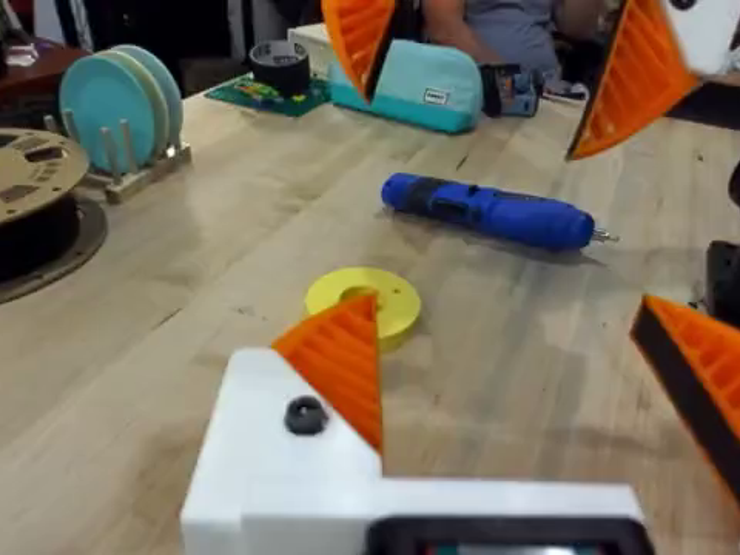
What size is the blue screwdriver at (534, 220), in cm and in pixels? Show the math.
Actual span ≈ 23.8 cm
Edges: (382, 186), (617, 240)
Apparent span = √((617 - 382)² + (240 - 186)²) = 241 px
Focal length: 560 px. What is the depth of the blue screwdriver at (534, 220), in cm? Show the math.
Depth = focal length · actual span / apparent span = 560 · 23.8 / 241 = 55.3 cm
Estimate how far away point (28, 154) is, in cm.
49.2
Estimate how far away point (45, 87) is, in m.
1.180
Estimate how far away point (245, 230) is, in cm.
53.4
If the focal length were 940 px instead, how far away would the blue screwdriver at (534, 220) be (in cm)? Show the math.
Depth = focal length · actual span / apparent span = 940 · 23.8 / 241 = 92.8 cm
